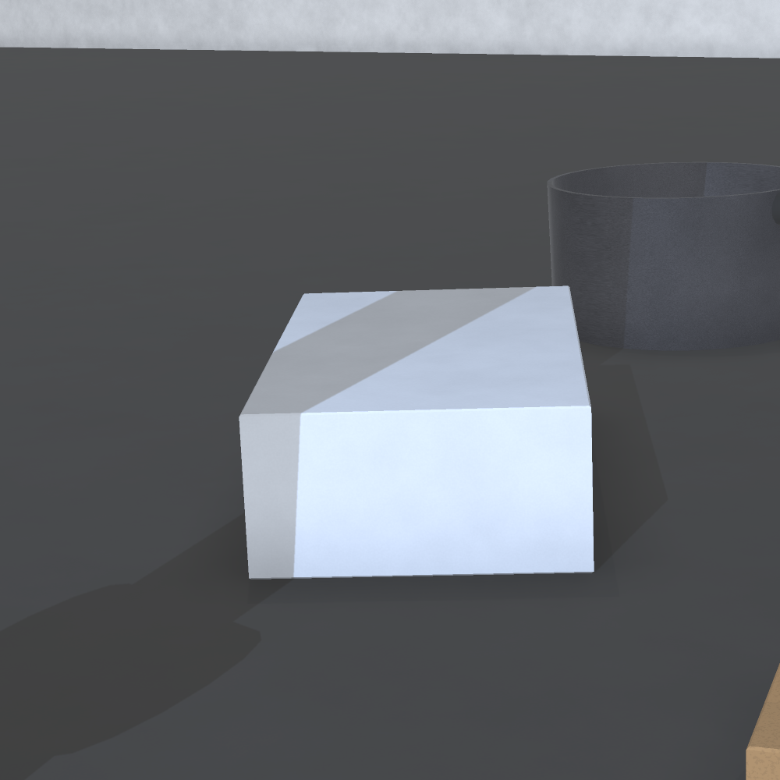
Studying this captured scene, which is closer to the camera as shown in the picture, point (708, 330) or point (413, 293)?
point (413, 293)

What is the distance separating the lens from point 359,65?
11.829 ft

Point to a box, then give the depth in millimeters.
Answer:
(421, 437), 775 millimeters

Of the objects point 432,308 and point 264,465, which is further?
point 432,308

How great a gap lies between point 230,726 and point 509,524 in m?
0.18

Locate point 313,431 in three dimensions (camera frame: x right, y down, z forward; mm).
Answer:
(-31, 17, 777)

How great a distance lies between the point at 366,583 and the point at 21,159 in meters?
1.64

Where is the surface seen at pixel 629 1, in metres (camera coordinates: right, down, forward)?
(0.444, -0.720, 3.526)

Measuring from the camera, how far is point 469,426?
0.77 m

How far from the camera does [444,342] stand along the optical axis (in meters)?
0.89

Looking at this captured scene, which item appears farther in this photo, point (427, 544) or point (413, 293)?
point (413, 293)

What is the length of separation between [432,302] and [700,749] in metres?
0.41

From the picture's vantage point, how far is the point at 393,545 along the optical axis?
0.79 metres

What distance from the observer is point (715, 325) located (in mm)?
1169

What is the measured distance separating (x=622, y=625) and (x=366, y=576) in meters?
0.12

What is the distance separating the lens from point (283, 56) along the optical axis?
3.93 metres

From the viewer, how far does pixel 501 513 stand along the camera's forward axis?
2.562 ft

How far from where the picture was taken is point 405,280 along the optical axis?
143.9 cm
